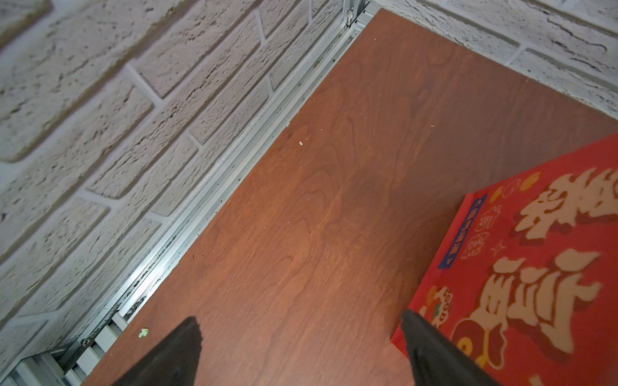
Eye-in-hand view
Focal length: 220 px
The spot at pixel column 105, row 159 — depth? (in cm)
21.4
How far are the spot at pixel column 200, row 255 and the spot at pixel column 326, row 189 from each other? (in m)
0.194
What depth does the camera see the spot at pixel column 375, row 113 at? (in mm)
343
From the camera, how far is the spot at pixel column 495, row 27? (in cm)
34.7
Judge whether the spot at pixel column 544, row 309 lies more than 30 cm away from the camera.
No.
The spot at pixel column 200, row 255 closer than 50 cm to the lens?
Yes.
